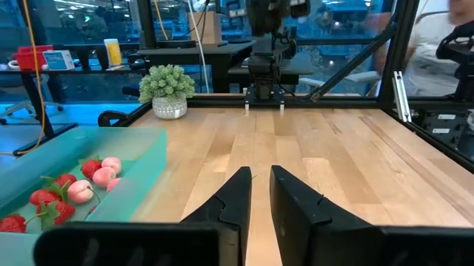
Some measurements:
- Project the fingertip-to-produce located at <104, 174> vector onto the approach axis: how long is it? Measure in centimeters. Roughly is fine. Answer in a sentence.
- In the pointing direction, the distance still to close between the jaws and the produce located at <104, 174> is 24 centimetres.
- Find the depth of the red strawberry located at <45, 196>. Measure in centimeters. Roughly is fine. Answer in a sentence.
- The z-distance from the camera to the red strawberry located at <45, 196> is 32 centimetres.
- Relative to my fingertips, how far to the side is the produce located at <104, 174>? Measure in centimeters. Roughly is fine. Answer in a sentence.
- The off-center distance of the produce located at <104, 174> from the gripper centerline is 23 centimetres left.
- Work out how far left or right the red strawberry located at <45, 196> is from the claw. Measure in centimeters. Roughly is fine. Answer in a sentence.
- The horizontal offset in the image from the tool tip to the red strawberry located at <45, 196> is 27 centimetres left.
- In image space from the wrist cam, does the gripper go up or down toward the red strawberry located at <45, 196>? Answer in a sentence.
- To point right at the red strawberry located at <45, 196>, the image-frame shift for the gripper is down.
